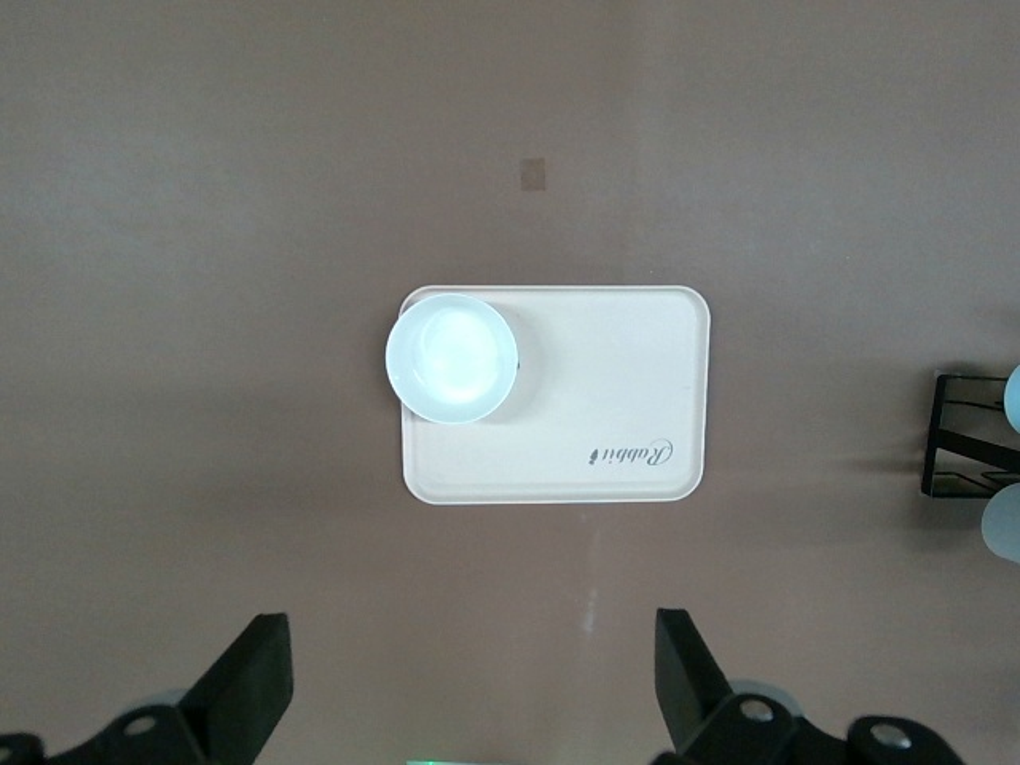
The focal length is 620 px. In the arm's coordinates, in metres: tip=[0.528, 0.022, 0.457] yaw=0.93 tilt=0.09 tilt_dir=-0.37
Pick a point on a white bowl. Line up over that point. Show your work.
White bowl: pixel (451, 346)
Where the gripper would land: (493, 377)
Gap right in the picture ≈ -0.040 m
Gap up in the picture ≈ 0.030 m
Picture right, in the arm's axes = (cos(yaw), sin(yaw)) = (cos(0.93), sin(0.93)) = (0.598, 0.802)
Picture up, in the arm's axes = (-sin(yaw), cos(yaw)) = (-0.802, 0.598)
Move = gap right · picture right + gap up · picture up = -0.040 · (0.598, 0.802) + 0.030 · (-0.802, 0.598) = (-0.048, -0.014) m
Target = tip + move = (0.528, 0.022) + (-0.048, -0.014) = (0.480, 0.008) m
Distance to move = √((-0.048)² + (-0.014)²) = 0.050 m
Lined up before the move (within 0.02 m)? 0.050 ≥ 0.02, so no
